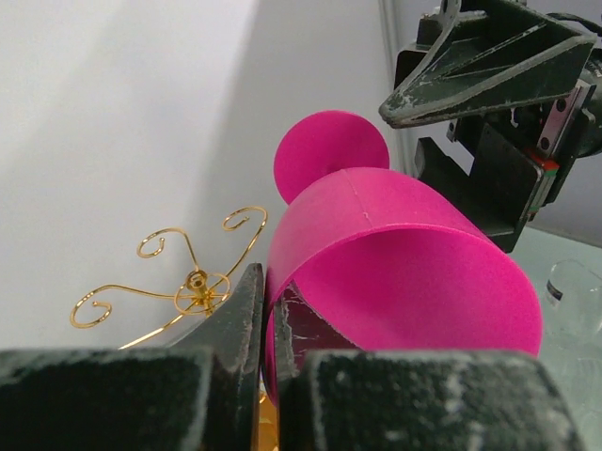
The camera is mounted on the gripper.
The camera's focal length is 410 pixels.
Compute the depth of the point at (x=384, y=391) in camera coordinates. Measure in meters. 0.033 m.
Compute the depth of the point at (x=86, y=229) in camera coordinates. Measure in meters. 0.662 m.
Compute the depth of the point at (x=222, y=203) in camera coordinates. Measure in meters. 0.811 m.
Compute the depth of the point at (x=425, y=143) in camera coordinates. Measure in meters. 0.285 m.
